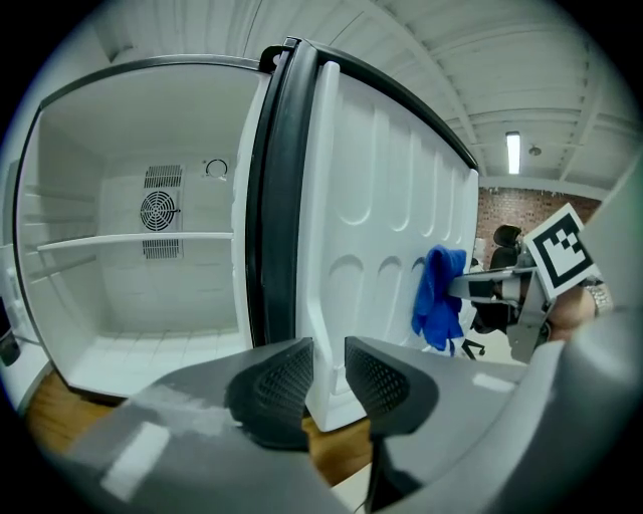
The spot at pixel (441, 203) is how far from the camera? Somewhere near 193 millimetres.
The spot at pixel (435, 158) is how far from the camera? Close to 171 millimetres.
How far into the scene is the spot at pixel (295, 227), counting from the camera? Around 107 millimetres.
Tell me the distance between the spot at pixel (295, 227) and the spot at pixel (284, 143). Roughly 63 millimetres.
